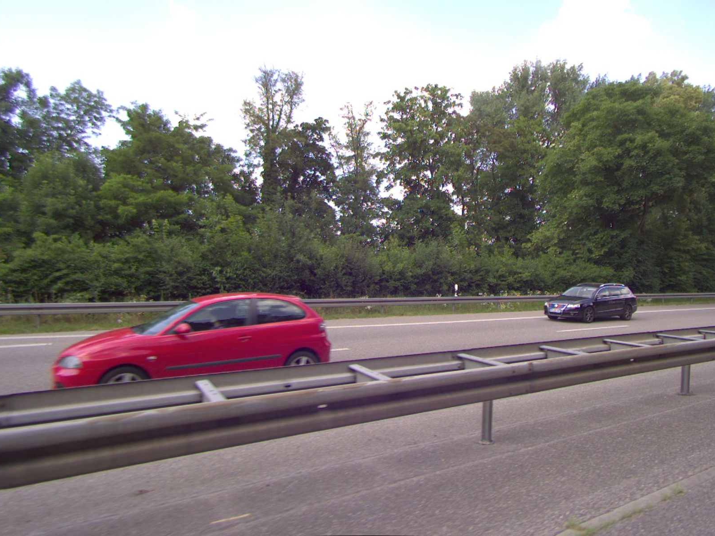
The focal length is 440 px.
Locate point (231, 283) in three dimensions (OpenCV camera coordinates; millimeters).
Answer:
(-4995, 616, 17601)

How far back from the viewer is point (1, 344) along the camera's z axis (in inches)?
411

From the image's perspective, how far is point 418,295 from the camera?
19.9 metres

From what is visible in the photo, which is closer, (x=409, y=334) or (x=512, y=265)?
(x=409, y=334)

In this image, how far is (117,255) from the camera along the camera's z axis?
15956 millimetres

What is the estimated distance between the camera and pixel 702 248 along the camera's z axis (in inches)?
1408

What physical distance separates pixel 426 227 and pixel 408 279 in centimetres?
2404

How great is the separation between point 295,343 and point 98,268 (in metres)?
12.0

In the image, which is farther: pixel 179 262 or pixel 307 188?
pixel 307 188

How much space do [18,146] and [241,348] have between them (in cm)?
3542

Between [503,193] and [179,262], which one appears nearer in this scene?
[179,262]

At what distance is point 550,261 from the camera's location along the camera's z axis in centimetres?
2772

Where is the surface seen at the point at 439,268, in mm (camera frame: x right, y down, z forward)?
(4194, 13, 22481)

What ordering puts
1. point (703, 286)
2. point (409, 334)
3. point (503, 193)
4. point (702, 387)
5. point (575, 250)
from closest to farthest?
point (702, 387), point (409, 334), point (575, 250), point (703, 286), point (503, 193)

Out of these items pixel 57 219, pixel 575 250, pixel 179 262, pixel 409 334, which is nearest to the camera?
pixel 409 334

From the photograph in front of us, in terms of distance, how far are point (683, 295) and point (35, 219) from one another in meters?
43.0

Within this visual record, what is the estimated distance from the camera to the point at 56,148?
110 ft

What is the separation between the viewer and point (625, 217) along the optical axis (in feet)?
102

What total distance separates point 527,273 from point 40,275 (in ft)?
75.6

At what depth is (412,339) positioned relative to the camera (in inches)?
459

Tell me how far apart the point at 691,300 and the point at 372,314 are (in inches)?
1237

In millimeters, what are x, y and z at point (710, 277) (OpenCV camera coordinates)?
(29584, 750, 36038)

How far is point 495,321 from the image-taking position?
52.3 ft
